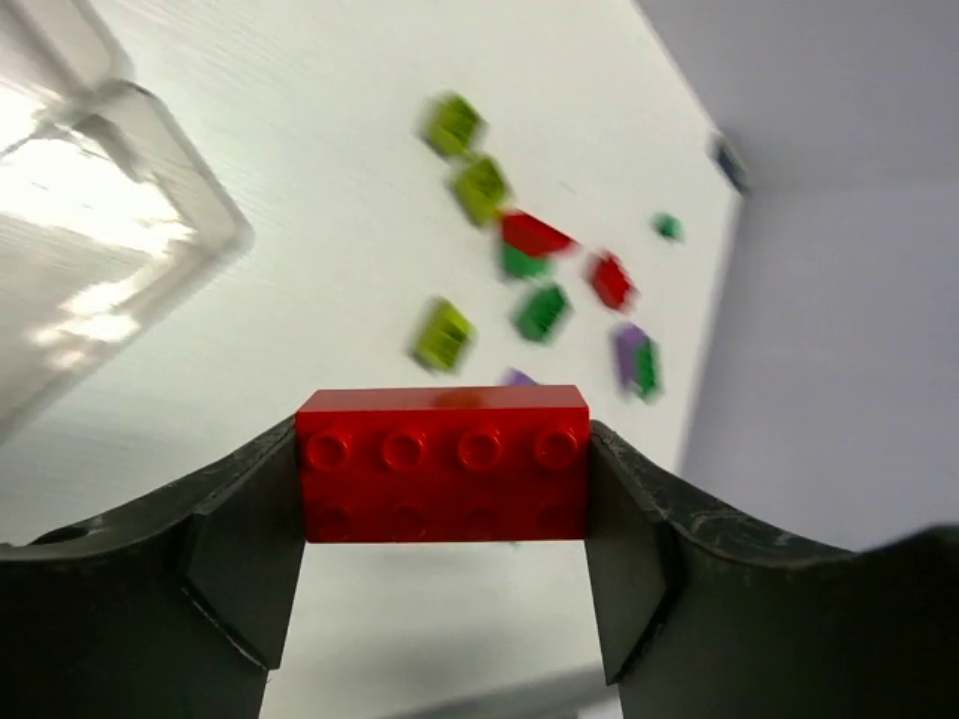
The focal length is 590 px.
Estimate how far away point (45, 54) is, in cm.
26.2
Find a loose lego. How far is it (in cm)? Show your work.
Location: (540, 312)
Opposite edges: (524, 338), (558, 286)
Size in the image = √((558 − 524)² + (338 − 286)²) = 62 px
Physical size ≈ 5.4 cm
Depth = focal length × physical size / size in the image = 590 × 5.4 / 62 = 51.4 cm
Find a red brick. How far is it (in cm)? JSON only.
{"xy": [442, 465], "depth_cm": 13.3}
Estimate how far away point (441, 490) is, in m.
0.135
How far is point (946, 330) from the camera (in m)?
0.696
